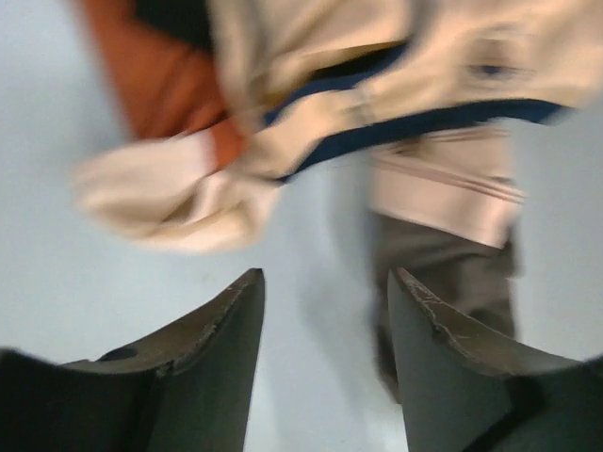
Query: What's the lateral misalignment of the dark fabric @ <462, 268> relative to the jaws?
Result: Just about 8.9 cm to the right.
Query: What's the lateral misalignment of the cream garment @ <498, 58> relative to the jaws?
Result: Just about 9.5 cm to the right.
Query: If we only count the gripper's forward direction, how far is the cream garment @ <498, 58> from the fingertips?
Result: The cream garment @ <498, 58>: 13.2 cm.
Query: how far forward along the gripper's pointing direction is the dark fabric @ <462, 268> relative to the finger tips
Result: 7.1 cm from the fingertips.
